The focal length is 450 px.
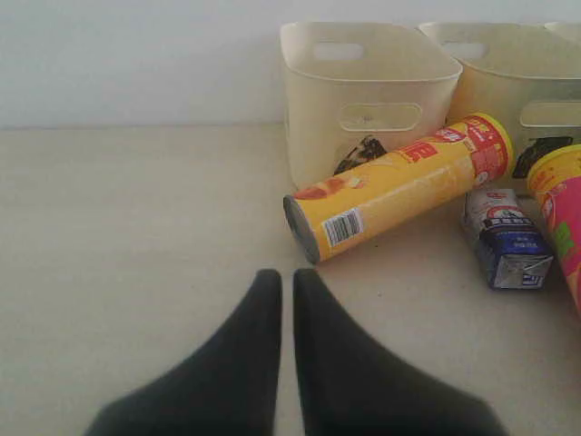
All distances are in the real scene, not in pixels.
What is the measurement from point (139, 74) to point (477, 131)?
457 millimetres

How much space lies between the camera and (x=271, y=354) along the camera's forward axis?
0.073 m

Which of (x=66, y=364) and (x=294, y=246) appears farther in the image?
(x=294, y=246)

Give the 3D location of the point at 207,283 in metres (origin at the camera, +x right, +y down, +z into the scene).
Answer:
(-0.071, 0.075, 0.389)

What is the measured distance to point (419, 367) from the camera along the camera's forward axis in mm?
323

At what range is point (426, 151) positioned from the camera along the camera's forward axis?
0.398 meters

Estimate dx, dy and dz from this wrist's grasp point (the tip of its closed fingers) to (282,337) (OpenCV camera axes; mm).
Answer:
(-3, 0, -18)

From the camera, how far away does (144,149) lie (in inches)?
23.81

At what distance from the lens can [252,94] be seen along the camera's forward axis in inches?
26.02

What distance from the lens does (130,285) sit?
0.386 meters

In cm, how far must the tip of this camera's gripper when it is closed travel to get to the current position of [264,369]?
5.1

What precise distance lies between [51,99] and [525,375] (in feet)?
2.152

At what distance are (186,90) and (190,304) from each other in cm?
37.8

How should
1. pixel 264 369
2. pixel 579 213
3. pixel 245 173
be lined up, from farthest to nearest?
pixel 245 173
pixel 579 213
pixel 264 369

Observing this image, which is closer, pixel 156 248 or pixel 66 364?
pixel 66 364

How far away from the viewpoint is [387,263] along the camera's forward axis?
0.417 metres

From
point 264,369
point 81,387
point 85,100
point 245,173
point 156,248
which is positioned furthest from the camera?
point 85,100

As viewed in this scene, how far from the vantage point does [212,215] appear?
0.476m

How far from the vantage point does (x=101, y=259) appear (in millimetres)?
414

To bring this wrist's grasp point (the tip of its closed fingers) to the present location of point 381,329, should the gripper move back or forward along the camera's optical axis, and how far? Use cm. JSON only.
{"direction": "forward", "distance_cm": 23.2}

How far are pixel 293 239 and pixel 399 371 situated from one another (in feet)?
1.241

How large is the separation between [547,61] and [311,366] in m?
0.645

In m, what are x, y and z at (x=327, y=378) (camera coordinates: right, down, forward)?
(0.006, 0.026, 0.064)

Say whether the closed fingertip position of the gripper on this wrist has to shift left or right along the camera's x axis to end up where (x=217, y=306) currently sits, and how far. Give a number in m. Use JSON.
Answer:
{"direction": "left", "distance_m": 0.060}

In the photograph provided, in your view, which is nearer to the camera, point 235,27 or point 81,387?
point 81,387

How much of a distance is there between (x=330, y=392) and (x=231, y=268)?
354 millimetres

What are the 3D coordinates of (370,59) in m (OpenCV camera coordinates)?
(0.116, -0.196, 0.635)
